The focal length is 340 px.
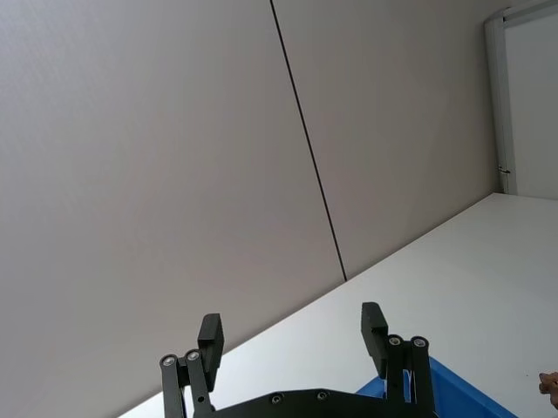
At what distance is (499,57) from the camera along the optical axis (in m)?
0.634

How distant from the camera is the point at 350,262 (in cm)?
60.3

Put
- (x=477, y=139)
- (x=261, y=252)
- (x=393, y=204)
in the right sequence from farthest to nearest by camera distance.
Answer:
(x=477, y=139)
(x=393, y=204)
(x=261, y=252)

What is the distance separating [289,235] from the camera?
53.8 cm

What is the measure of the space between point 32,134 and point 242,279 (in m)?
0.318

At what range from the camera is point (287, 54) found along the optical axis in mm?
493

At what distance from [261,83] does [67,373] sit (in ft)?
1.478

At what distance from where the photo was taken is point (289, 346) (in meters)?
0.488

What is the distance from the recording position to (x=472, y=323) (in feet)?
1.413

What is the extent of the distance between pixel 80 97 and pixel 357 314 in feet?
1.520

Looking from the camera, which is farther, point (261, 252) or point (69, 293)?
point (261, 252)

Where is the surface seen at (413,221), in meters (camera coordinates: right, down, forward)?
(0.256, 0.034, 0.659)

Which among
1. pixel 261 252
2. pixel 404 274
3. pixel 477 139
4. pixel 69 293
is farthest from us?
pixel 477 139

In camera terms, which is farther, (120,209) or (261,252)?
(261,252)

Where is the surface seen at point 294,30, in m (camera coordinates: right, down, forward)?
(0.020, -0.249, 0.491)

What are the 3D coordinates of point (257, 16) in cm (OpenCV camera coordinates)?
(-3.1, -25.6, 46.6)

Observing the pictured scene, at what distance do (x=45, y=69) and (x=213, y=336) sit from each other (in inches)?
14.55

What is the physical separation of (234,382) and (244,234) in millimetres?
199

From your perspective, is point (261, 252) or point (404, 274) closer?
point (261, 252)

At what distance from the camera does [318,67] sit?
517 mm

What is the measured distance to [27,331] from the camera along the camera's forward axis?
1.293 ft

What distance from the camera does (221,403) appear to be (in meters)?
0.426

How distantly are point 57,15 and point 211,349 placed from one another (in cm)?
40.1
